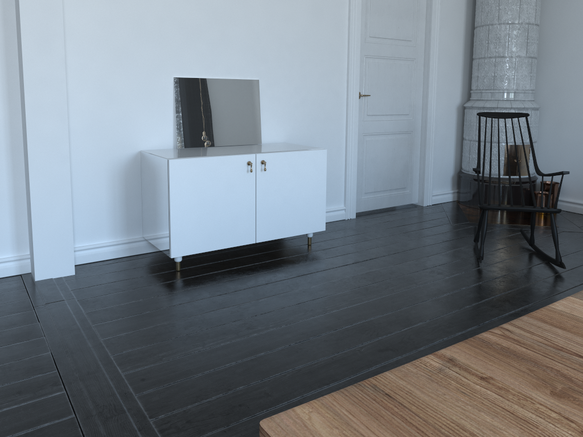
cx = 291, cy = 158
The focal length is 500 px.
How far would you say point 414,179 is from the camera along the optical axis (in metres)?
5.14

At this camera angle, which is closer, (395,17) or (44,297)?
(44,297)

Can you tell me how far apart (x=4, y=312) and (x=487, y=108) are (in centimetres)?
432

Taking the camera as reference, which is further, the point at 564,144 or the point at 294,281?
the point at 564,144

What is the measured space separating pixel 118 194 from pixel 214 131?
32.3 inches

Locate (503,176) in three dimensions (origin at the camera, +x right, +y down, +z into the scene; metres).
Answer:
(2.08, 0.17, 4.92)

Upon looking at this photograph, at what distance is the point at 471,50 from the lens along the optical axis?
5340 millimetres

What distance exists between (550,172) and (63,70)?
15.1 feet

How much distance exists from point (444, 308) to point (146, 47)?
249 centimetres

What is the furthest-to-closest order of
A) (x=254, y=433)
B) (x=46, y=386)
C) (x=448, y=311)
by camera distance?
(x=448, y=311)
(x=46, y=386)
(x=254, y=433)

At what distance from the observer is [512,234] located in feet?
13.5

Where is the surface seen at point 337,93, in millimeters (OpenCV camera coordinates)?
(406, -571, 4389)

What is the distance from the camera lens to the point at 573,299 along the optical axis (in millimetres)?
1030

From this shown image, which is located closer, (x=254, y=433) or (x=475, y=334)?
(x=254, y=433)

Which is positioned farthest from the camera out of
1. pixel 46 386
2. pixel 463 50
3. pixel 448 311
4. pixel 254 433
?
pixel 463 50

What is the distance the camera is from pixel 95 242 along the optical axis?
3.36 m

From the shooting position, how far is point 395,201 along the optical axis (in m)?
5.03

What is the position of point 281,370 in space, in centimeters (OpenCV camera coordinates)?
(-4, 87, 206)

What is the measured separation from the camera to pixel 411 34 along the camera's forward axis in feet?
16.0

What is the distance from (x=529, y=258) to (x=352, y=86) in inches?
77.9

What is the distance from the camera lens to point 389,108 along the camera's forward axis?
4834 millimetres

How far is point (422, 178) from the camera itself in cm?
514

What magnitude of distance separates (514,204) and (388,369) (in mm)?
3389
